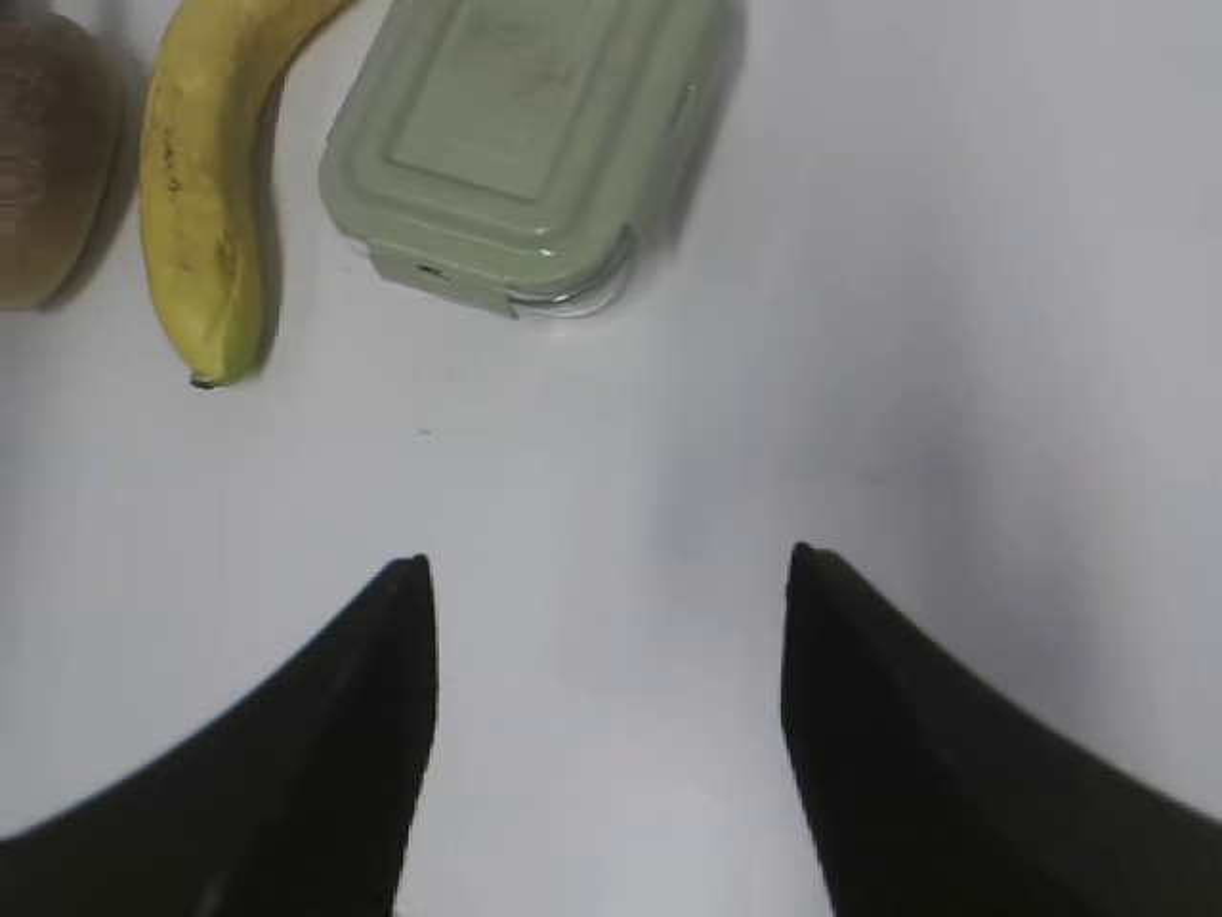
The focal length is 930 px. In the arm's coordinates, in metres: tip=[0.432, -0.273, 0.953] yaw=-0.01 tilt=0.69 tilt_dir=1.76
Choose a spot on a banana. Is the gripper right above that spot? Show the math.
Banana: at (212, 191)
Where the gripper would land: (688, 640)
Error right in the image ≈ -0.160 m
Error up in the image ≈ 0.154 m
Image right, in the arm's axes = (cos(yaw), sin(yaw)) = (cos(-0.01), sin(-0.01)) = (1.000, -0.010)
Image up, in the arm's axes = (-sin(yaw), cos(yaw)) = (0.010, 1.000)
Move = error right × image right + error up × image up = -0.160 × (1.000, -0.010) + 0.154 × (0.010, 1.000) = (-0.158, 0.156) m
Goal = tip + move = (0.432, -0.273) + (-0.158, 0.156) = (0.274, -0.117) m
Length of the move = √((-0.158)² + 0.156²) = 0.222 m
Lined up (within 0.02 m)? 0.222 ≥ 0.02, so no
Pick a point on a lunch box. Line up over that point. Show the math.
Lunch box: at (526, 144)
Where the gripper would land: (688, 640)
Error right in the image ≈ -0.041 m
Error up in the image ≈ 0.145 m
Image right, in the arm's axes = (cos(yaw), sin(yaw)) = (cos(-0.01), sin(-0.01)) = (1.000, -0.010)
Image up, in the arm's axes = (-sin(yaw), cos(yaw)) = (0.010, 1.000)
Move = error right × image right + error up × image up = -0.041 × (1.000, -0.010) + 0.145 × (0.010, 1.000) = (-0.040, 0.145) m
Goal = tip + move = (0.432, -0.273) + (-0.040, 0.145) = (0.392, -0.128) m
Length of the move = √((-0.040)² + 0.145²) = 0.150 m
Lined up before the move (within 0.02 m)? 0.150 ≥ 0.02, so no
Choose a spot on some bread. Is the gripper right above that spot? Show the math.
Bread: at (48, 155)
Where the gripper would land: (688, 640)
Error right in the image ≈ -0.213 m
Error up in the image ≈ 0.166 m
Image right, in the arm's axes = (cos(yaw), sin(yaw)) = (cos(-0.01), sin(-0.01)) = (1.000, -0.010)
Image up, in the arm's axes = (-sin(yaw), cos(yaw)) = (0.010, 1.000)
Move = error right × image right + error up × image up = -0.213 × (1.000, -0.010) + 0.166 × (0.010, 1.000) = (-0.211, 0.168) m
Goal = tip + move = (0.432, -0.273) + (-0.211, 0.168) = (0.221, -0.105) m
Length of the move = √((-0.211)² + 0.168²) = 0.270 m
Lined up (within 0.02 m)? 0.270 ≥ 0.02, so no
